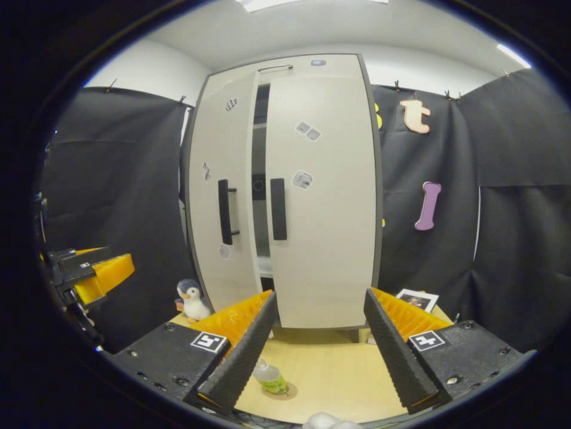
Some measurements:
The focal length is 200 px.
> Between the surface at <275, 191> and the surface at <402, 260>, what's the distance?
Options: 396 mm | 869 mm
869 mm
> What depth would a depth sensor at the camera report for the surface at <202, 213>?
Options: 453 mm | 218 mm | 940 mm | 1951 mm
453 mm
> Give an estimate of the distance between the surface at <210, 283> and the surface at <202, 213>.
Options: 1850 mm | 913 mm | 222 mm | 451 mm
222 mm
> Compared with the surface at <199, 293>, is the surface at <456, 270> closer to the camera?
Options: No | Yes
No
